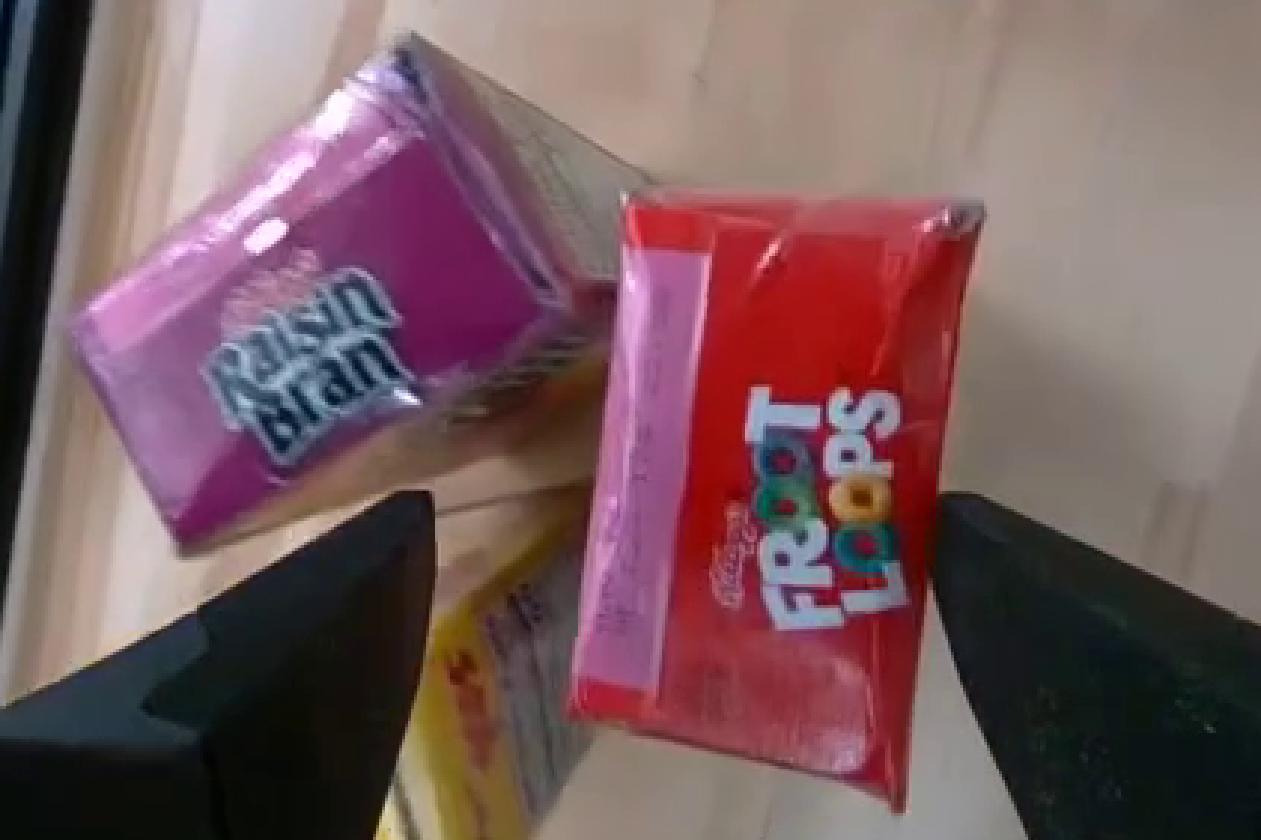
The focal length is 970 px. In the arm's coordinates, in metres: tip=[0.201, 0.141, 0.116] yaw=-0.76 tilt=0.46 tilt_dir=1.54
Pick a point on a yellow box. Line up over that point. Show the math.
Yellow box: pixel (499, 692)
Where the gripper would land: (697, 540)
Error right in the picture: about -0.038 m
Error up in the picture: about -0.031 m
Picture right, in the arm's axes = (cos(yaw), sin(yaw)) = (cos(-0.76), sin(-0.76)) = (0.725, -0.689)
Picture up, in the arm's axes = (-sin(yaw), cos(yaw)) = (0.689, 0.725)
Move = error right * picture right + error up * picture up = -0.038 * (0.725, -0.689) + (-0.031) * (0.689, 0.725) = (-0.049, 0.004) m
New position = tip + move = (0.201, 0.141) + (-0.049, 0.004) = (0.152, 0.145) m
Distance to move = sqrt((-0.049)^2 + 0.004^2) = 0.049 m
Already lined up (within 0.02 m)? 0.049 >= 0.02, so no
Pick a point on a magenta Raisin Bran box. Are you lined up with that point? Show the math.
Magenta Raisin Bran box: pixel (320, 317)
Where the gripper would land: (697, 540)
Error right in the picture: about -0.054 m
Error up in the picture: about 0.026 m
Picture right, in the arm's axes = (cos(yaw), sin(yaw)) = (cos(-0.76), sin(-0.76)) = (0.725, -0.689)
Picture up, in the arm's axes = (-sin(yaw), cos(yaw)) = (0.689, 0.725)
Move = error right * picture right + error up * picture up = -0.054 * (0.725, -0.689) + 0.026 * (0.689, 0.725) = (-0.021, 0.056) m
New position = tip + move = (0.201, 0.141) + (-0.021, 0.056) = (0.180, 0.197) m
Distance to move = sqrt((-0.021)^2 + 0.056^2) = 0.060 m
Lined up (within 0.02 m)? 0.060 >= 0.02, so no
